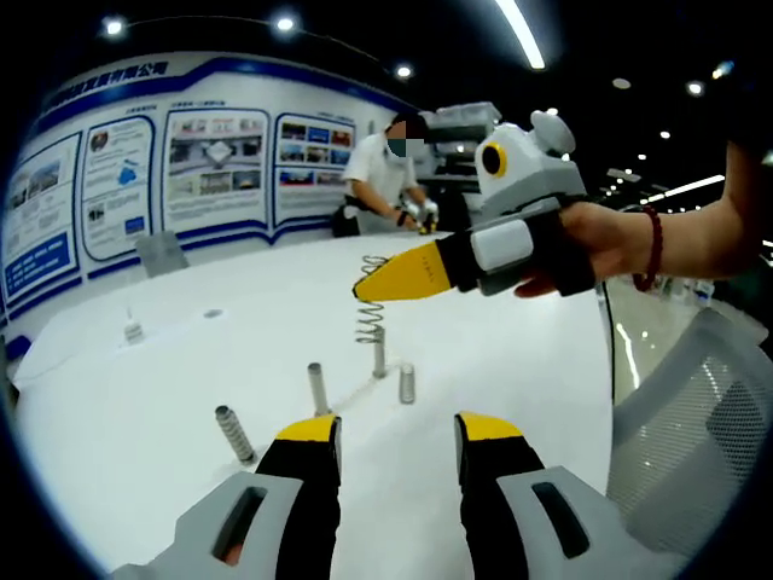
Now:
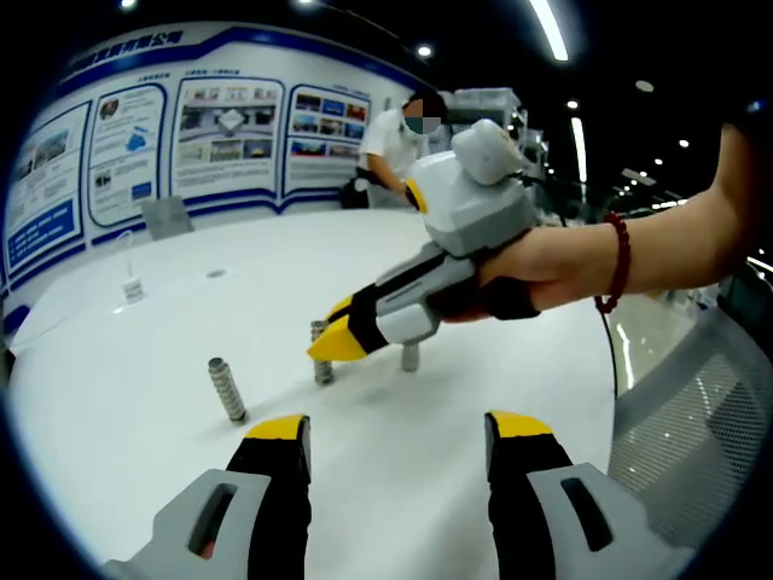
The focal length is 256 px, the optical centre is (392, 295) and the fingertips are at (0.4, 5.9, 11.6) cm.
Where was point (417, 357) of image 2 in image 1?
[413, 388]
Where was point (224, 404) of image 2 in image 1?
[232, 447]
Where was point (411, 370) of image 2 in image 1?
[408, 402]
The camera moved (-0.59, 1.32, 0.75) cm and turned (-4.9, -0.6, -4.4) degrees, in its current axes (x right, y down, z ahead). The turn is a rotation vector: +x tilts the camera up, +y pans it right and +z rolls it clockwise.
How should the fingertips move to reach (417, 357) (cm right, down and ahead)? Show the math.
In image 1: (413, 388)
Lens distortion: small
With the camera's turn undone = (413, 388) rotated by (4.9, 0.6, 4.4) degrees = (409, 365)
Disparity in x = 409 - 417 = -8 px, too small to triangulate
Depth ≈ 24.2 cm
Right of the camera = (x - centre x) * depth / focal length = (417 - 392) * 24.2 / 256 = 2.4 cm
Down from the camera = (y - centre y) * depth / focal length = (357 - 295) * 24.2 / 256 = 5.9 cm
From the fingertips = (right, down, depth) - fingertips = (2.4, 5.9, 24.2) - (0.4, 5.9, 11.6) = (2.0, 0.0, 12.6) cm
Between the fingers? no
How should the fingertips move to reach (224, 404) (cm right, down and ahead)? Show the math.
In image 1: (232, 447)
Lens distortion: too large to triangulate
Depth ≈ 14.2 cm
Right of the camera ≈ -12.0 cm
Down from the camera ≈ 7.7 cm
From the fingertips = (right, down, depth) - fingertips = (-12.0, 7.7, 14.2) - (0.4, 5.9, 11.6) = (-12.4, 1.8, 2.6) cm
Between the fingers? no
